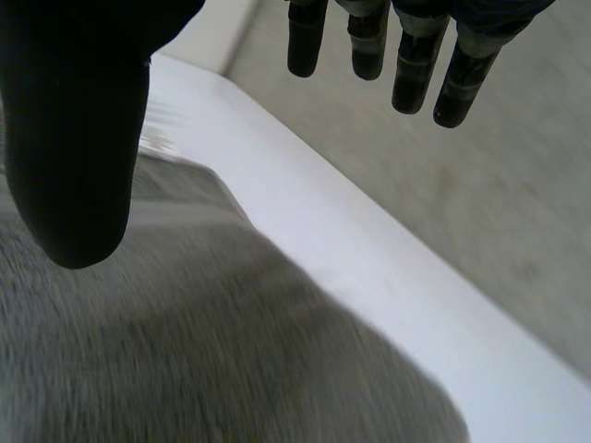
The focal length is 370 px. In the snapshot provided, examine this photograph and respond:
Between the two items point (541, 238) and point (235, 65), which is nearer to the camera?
point (541, 238)

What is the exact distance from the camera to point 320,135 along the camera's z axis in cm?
75.5

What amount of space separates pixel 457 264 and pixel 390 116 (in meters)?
0.29

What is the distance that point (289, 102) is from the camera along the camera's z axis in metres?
0.80

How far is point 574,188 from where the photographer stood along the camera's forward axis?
50.8 centimetres

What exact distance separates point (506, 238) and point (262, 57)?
636mm

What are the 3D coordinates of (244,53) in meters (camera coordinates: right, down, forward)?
(-0.116, -0.398, 0.876)

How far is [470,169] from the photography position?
58.8cm

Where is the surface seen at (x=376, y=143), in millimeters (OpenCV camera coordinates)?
(158, -141, 683)

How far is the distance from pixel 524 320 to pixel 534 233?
0.436 ft

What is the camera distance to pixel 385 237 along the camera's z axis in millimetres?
583

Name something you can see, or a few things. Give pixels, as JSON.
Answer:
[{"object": "towel", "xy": [186, 361]}]

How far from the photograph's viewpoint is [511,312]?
55.7cm

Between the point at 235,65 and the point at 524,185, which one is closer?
the point at 524,185

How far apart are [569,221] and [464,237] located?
0.14 m

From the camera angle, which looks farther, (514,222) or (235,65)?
(235,65)

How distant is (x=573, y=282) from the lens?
0.51m

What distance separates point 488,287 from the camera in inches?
22.67
